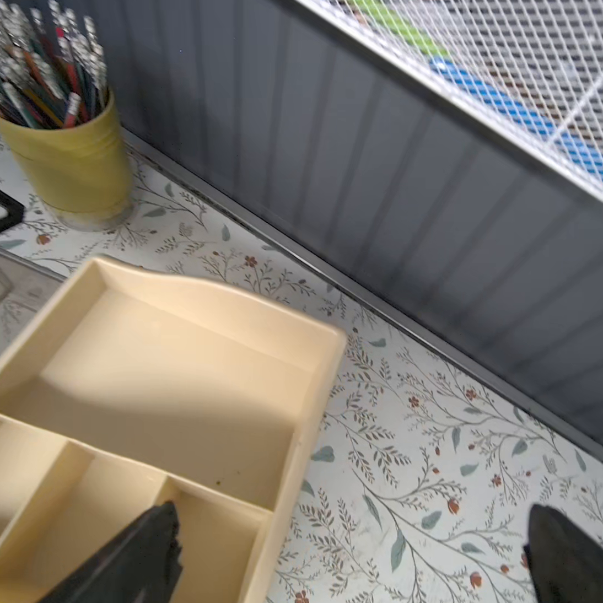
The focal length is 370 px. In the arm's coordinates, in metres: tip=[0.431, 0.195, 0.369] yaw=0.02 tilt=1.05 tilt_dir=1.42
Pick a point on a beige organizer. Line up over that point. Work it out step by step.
Beige organizer: pixel (154, 395)
Spot straight below the gripper: (259, 558)
Offset right in the picture ≈ -0.086 m
Offset up in the picture ≈ 0.070 m
Picture right, in the arm's axes = (cos(yaw), sin(yaw)) = (cos(0.02), sin(0.02)) = (1.000, 0.020)
Picture up, in the arm's axes = (-sin(yaw), cos(yaw)) = (-0.020, 1.000)
Move = offset right × picture right + offset up × picture up = -0.086 × (1.000, 0.020) + 0.070 × (-0.020, 1.000) = (-0.087, 0.068) m
Goal = tip + move = (0.431, 0.195) + (-0.087, 0.068) = (0.344, 0.263) m
Length of the move = √((-0.087)² + 0.068²) = 0.110 m
Lined up before the move (within 0.02 m)? 0.110 ≥ 0.02, so no
